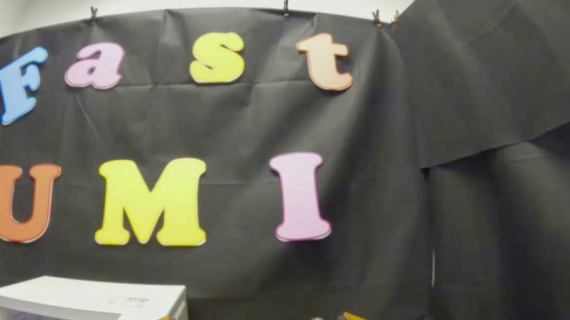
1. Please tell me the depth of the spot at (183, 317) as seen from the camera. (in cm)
64.9 centimetres
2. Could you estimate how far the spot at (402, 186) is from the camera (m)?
0.964 metres
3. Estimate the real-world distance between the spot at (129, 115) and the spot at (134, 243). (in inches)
18.9 inches
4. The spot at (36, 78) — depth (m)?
0.863 metres
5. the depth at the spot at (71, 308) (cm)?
44.1 centimetres
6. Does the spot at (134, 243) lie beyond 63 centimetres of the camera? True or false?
true
